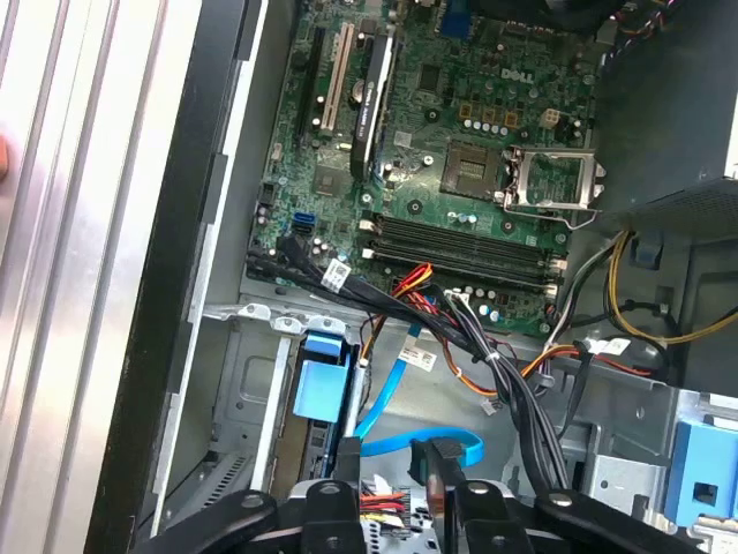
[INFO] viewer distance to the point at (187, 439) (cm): 28.8
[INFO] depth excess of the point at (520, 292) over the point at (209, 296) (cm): 9.0
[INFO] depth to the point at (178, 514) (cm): 24.9
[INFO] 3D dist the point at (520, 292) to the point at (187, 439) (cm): 26.3
